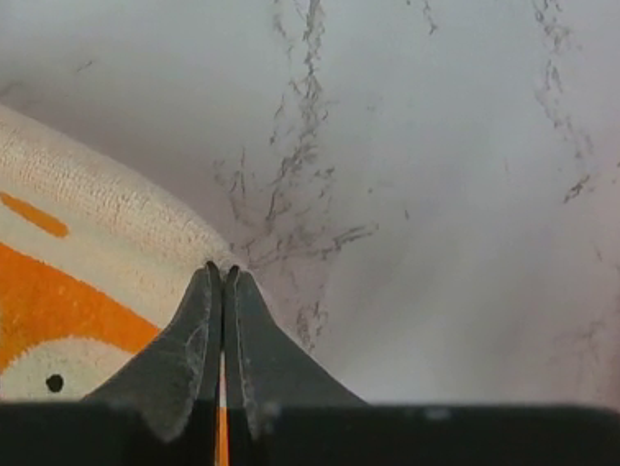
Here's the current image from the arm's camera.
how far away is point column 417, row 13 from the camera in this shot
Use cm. Point column 417, row 13 appears at a camera distance of 27.2 cm.
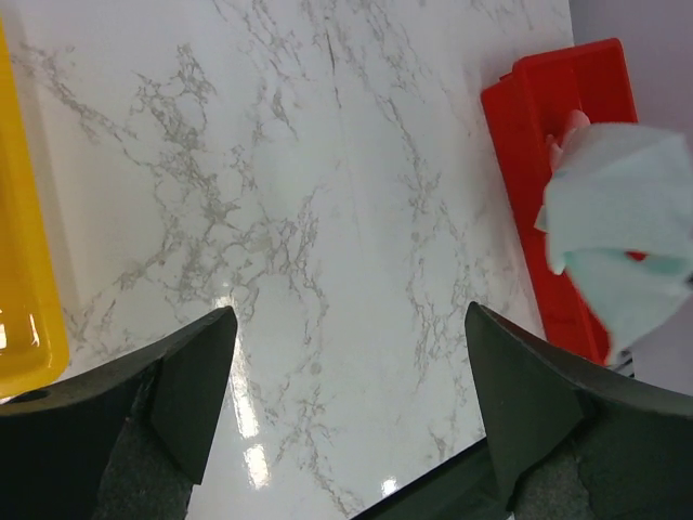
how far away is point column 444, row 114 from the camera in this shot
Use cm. Point column 444, row 114 appears at a camera distance of 54.4 cm.
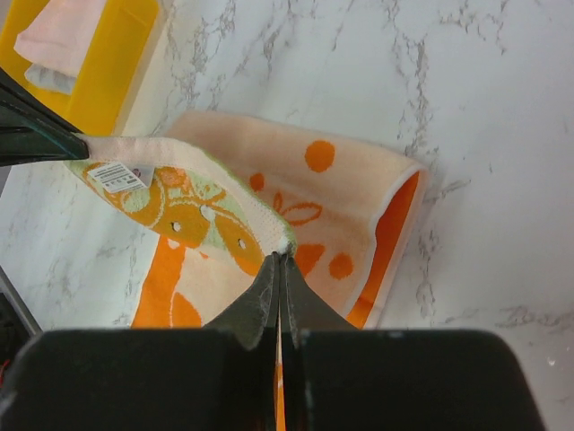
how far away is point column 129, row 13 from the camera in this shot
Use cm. Point column 129, row 13 appears at a camera distance of 42.4 cm.
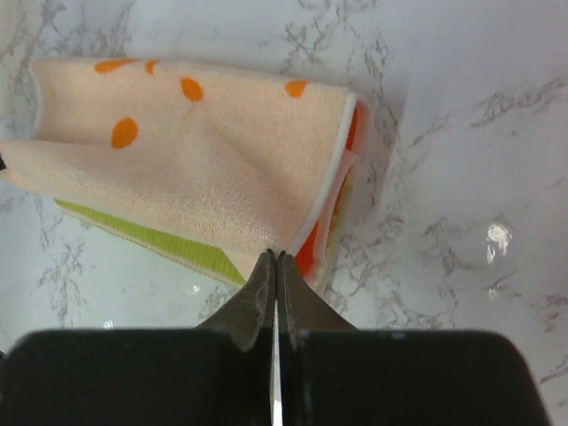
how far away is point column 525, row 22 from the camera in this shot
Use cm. Point column 525, row 22 appears at a camera distance of 16.0 cm.
